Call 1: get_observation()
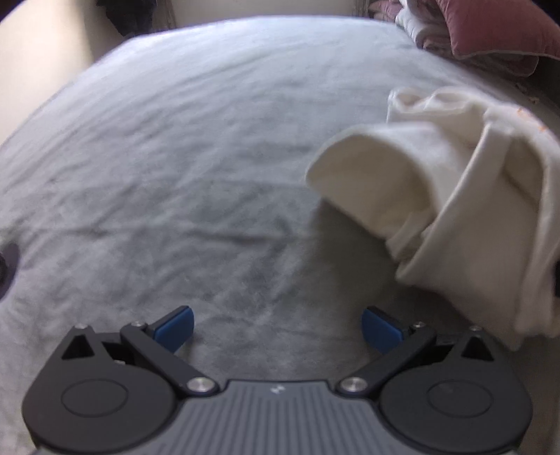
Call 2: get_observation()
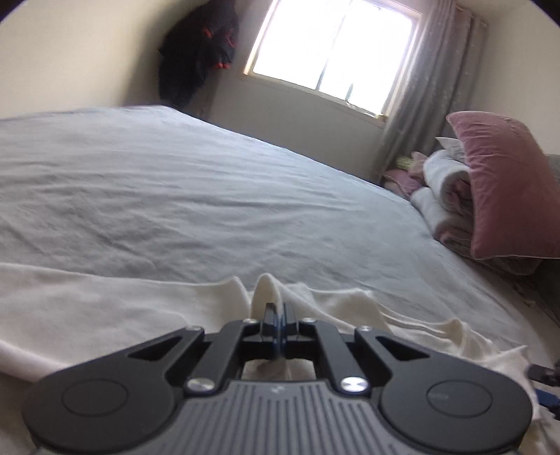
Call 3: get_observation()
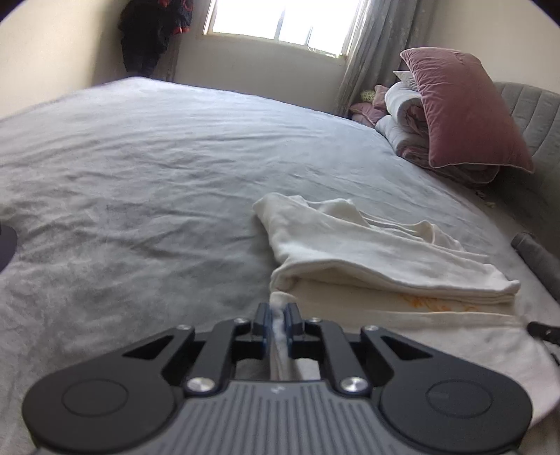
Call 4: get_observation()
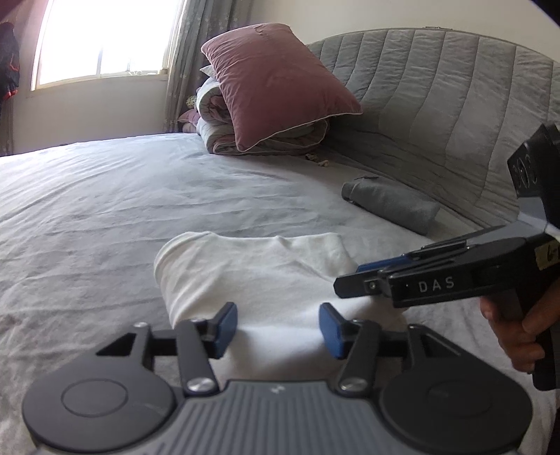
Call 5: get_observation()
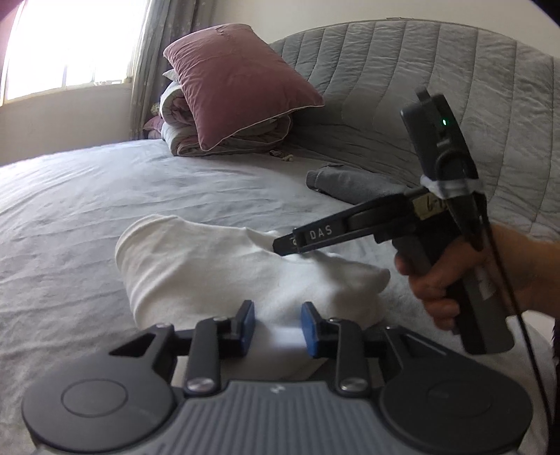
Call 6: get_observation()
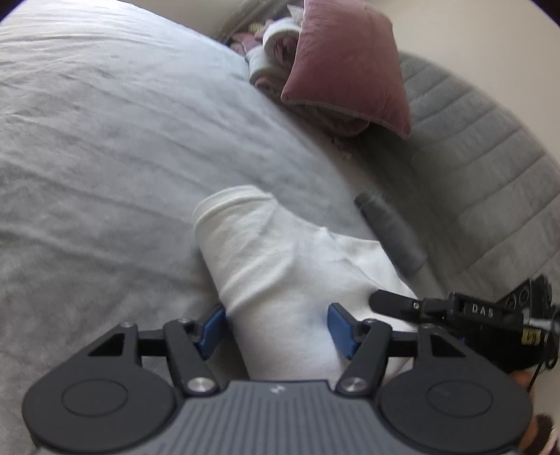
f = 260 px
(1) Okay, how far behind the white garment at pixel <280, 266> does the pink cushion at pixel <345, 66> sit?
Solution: Roughly 17.5 inches farther from the camera.
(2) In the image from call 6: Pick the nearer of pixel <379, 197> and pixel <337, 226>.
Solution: Looks like pixel <337, 226>.
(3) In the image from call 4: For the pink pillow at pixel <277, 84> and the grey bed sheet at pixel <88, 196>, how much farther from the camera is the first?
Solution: 10.4 inches.
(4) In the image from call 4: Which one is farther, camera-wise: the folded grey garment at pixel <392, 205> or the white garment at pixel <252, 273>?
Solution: I think the folded grey garment.
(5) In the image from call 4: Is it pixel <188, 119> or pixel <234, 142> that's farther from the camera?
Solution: It's pixel <188, 119>.
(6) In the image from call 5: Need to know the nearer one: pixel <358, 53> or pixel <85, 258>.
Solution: Pixel <85, 258> is in front.
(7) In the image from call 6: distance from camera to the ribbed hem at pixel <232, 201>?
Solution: Its depth is about 6.6 inches.
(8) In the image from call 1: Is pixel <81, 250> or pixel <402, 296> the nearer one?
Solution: Looks like pixel <402, 296>.
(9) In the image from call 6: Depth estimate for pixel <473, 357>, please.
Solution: About 2.4 inches from the camera.
